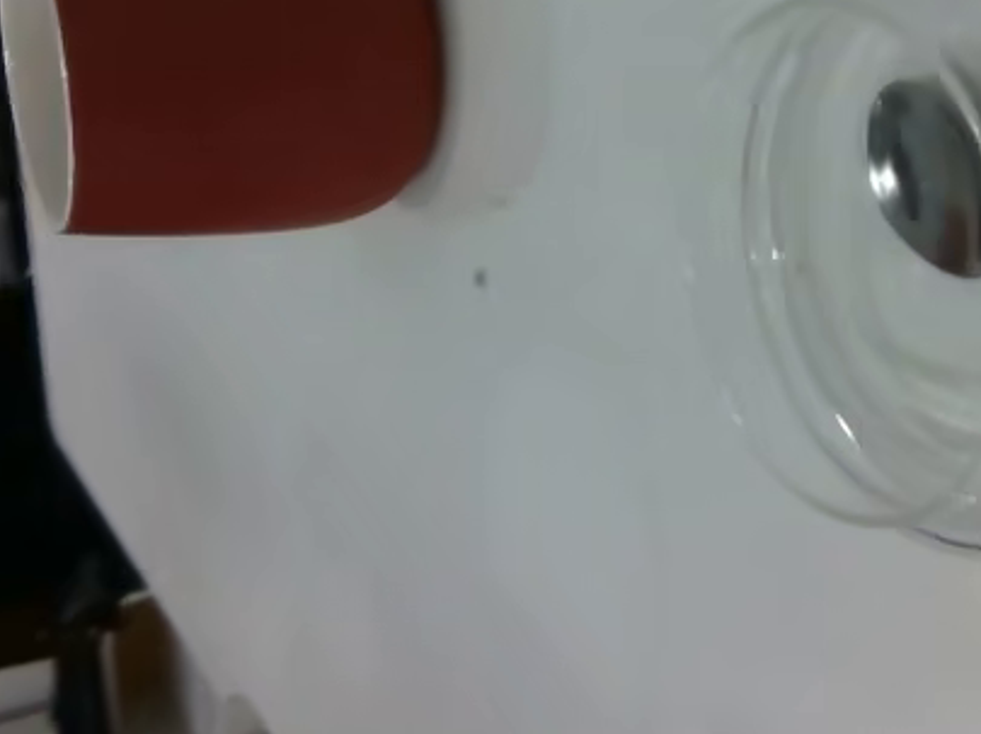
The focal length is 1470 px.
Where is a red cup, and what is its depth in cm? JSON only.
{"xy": [219, 20], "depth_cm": 32.5}
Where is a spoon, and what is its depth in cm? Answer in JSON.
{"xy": [928, 170], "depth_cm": 21.2}
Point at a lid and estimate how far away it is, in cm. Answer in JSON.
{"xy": [880, 391], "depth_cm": 23.8}
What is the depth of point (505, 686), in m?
0.391
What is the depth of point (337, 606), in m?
0.500
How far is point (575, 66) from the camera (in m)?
0.307
